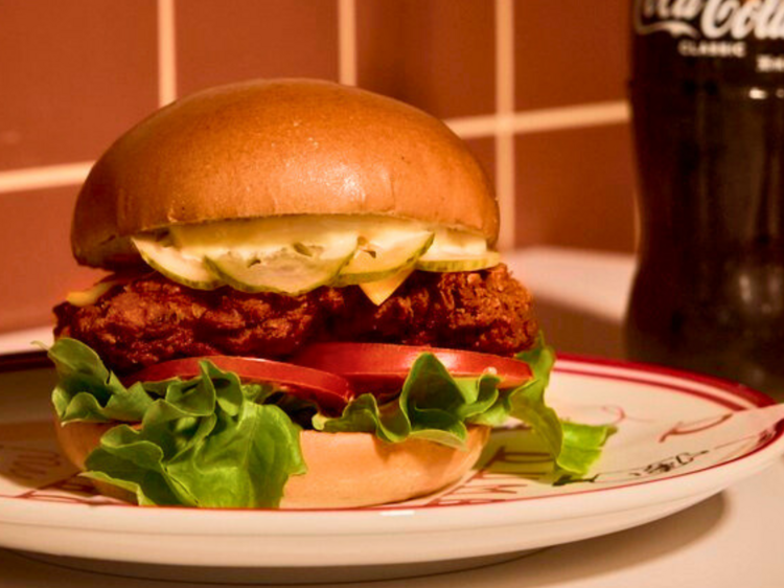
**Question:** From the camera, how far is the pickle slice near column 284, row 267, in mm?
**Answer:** 555

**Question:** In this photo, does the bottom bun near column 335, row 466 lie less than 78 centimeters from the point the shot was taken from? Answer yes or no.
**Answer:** Yes.

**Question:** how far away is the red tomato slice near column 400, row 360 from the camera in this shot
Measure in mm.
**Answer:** 564

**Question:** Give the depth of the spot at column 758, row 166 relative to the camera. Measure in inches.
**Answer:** 29

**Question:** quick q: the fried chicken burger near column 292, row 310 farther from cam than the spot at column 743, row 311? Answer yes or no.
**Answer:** No.

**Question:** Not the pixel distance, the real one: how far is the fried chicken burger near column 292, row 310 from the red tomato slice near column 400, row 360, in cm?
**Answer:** 3

